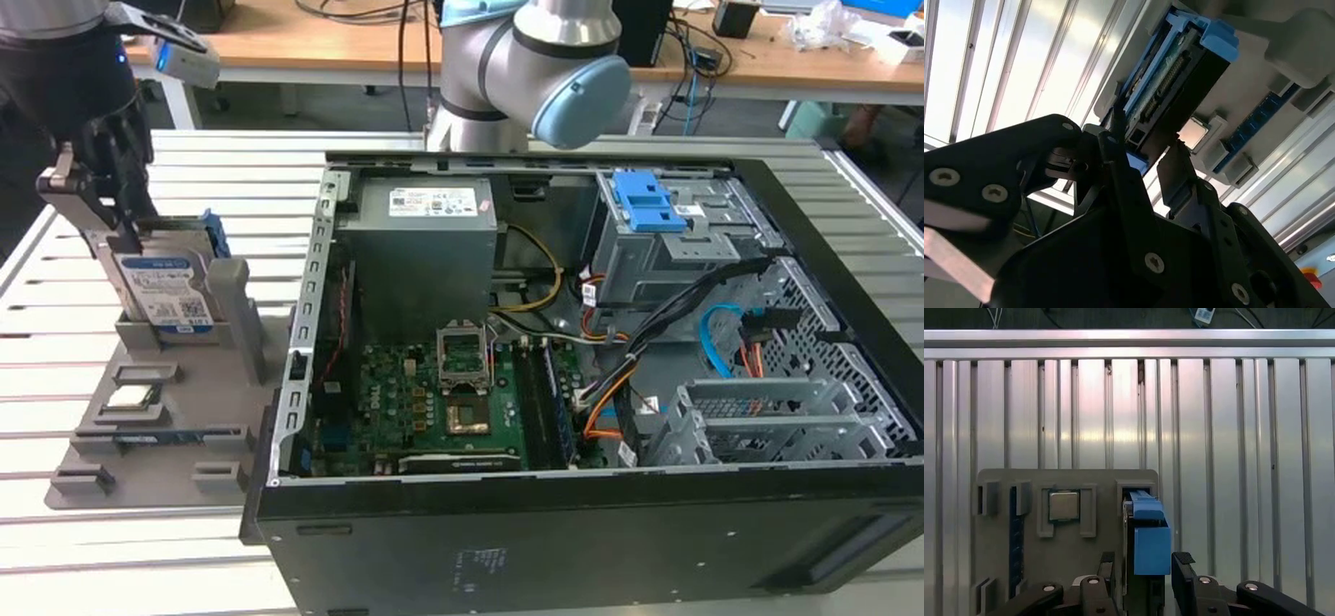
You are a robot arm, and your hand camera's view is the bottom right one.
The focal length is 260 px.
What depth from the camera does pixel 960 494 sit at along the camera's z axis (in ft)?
0.974

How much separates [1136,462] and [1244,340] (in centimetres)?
20.0

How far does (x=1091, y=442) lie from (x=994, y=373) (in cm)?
14.4

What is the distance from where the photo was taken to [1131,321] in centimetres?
116.0

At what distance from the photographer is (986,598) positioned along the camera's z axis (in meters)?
0.266

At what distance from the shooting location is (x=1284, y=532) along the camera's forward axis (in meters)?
0.305

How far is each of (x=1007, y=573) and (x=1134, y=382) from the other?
254mm

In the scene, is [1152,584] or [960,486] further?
[960,486]

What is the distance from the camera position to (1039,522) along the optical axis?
0.280m

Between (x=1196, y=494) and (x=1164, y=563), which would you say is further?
(x=1196, y=494)

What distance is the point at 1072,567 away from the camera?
0.289 meters

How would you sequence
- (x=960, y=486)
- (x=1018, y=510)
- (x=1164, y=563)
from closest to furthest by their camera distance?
(x=1164, y=563) → (x=1018, y=510) → (x=960, y=486)

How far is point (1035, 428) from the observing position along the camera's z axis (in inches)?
11.90

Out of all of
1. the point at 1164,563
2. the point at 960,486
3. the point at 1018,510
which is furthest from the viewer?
the point at 960,486

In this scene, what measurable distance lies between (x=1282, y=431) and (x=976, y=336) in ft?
1.272

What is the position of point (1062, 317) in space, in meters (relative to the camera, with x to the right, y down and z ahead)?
(-0.300, -0.672, 1.154)

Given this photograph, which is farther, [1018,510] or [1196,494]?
[1196,494]

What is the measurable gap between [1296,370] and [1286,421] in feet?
0.215

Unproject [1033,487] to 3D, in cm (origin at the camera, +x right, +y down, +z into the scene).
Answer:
(-10.6, 2.5, 28.8)

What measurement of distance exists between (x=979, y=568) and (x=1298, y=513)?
38.1 cm

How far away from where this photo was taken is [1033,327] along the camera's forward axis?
115.2 cm

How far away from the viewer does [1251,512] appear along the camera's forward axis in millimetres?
305

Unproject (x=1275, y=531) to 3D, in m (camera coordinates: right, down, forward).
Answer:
(0.179, 0.081, 0.308)
